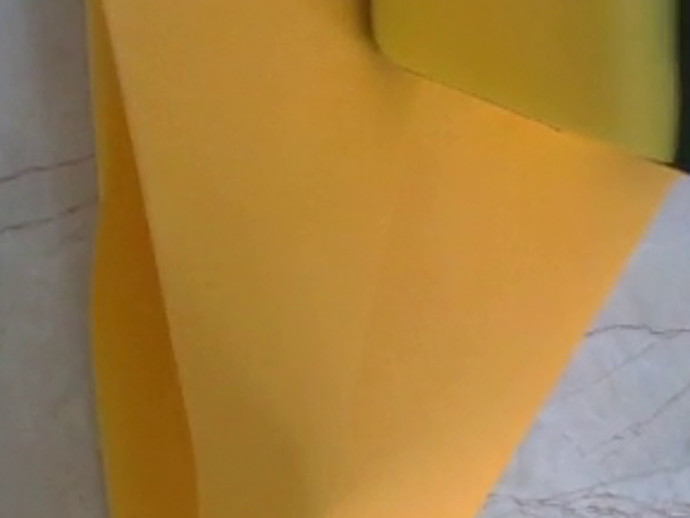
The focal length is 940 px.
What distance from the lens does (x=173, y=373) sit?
0.324 ft

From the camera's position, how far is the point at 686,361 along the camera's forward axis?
148mm

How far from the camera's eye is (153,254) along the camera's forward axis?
9.5 cm

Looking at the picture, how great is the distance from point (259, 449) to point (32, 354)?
1.07 inches

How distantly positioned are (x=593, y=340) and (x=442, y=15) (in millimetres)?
62

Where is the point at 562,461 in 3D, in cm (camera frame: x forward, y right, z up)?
(13.6, 3.2, -3.0)

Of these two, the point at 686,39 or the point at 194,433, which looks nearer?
the point at 686,39

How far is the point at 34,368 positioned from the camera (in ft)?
0.302

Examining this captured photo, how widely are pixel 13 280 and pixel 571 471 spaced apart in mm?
86

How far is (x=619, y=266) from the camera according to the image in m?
0.134

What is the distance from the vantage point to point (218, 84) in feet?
0.314

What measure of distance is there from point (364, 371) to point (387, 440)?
0.41 inches

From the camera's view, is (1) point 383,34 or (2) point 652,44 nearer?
(2) point 652,44

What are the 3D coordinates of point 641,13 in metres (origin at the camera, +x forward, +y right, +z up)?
(0.073, 0.023, 0.019)

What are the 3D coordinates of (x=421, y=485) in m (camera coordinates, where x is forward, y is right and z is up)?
(0.121, 0.010, -0.030)

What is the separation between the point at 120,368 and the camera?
96mm

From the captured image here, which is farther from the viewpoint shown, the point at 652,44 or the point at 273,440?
the point at 273,440

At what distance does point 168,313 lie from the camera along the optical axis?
3.83 inches

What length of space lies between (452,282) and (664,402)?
5.3cm

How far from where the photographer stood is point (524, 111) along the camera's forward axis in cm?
8.4
